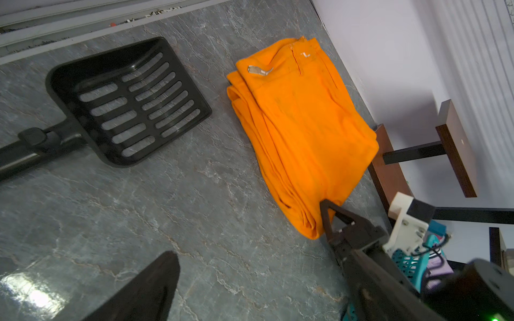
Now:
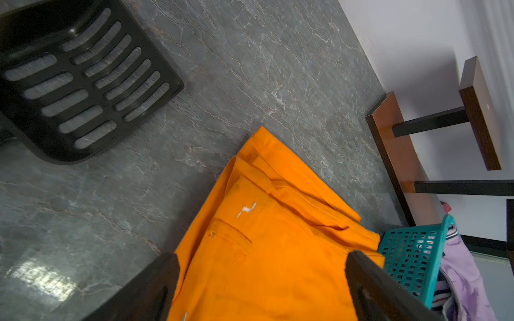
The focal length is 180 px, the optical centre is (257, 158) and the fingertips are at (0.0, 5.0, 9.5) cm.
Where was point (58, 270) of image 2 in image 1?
[99, 256]
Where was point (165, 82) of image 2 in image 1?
[197, 108]
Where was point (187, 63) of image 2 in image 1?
[211, 93]
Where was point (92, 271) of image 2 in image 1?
[124, 260]
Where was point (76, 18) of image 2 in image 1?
[137, 58]
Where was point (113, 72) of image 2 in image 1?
[156, 98]
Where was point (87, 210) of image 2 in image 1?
[126, 207]
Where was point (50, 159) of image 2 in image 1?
[109, 162]
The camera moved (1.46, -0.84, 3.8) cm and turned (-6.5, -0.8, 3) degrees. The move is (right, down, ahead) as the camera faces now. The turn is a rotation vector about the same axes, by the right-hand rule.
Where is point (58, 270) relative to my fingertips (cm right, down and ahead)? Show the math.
In image 1: (99, 256)
Lens distortion: small
Without the rotation = (99, 256) rotated by (6.5, 0.8, -3) degrees = (116, 237)
Parallax in x = 116 - 58 = 58 px
Pixels from centre = 116 - 257 = -141 px
Depth = (focal length · move right - pixels from centre · move ahead) / parallax = (180 · 1.46 - (-141) · 3.8) / 58 = (262.8 - (-535.8)) / 58 = 798.6 / 58 = 13.8 cm
Right of the camera ≈ -15.3 cm
Down from the camera ≈ 8.1 cm
From the fingertips = (right, down, depth) - fingertips = (-15.3, 8.1, 13.8) - (0.0, 5.0, 9.5) = (-15.3, 3.1, 4.3) cm
Would the fingertips close on that exact spot? no
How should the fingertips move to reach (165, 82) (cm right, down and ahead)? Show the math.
In image 1: (197, 108)
Lens distortion: small
Without the rotation = (197, 108) rotated by (6.5, 0.8, -3) degrees = (194, 89)
Parallax in x = 194 - 165 = 29 px
Pixels from centre = 194 - 257 = -63 px
Depth = (focal length · move right - pixels from centre · move ahead) / parallax = (180 · 1.46 - (-63) · 3.8) / 29 = (262.8 - (-239.4)) / 29 = 502.2 / 29 = 17.3 cm
Right of the camera ≈ -8.8 cm
Down from the camera ≈ -6.8 cm
From the fingertips = (right, down, depth) - fingertips = (-8.8, -6.8, 17.3) - (0.0, 5.0, 9.5) = (-8.8, -11.8, 7.8) cm
Would the fingertips close on that exact spot? no
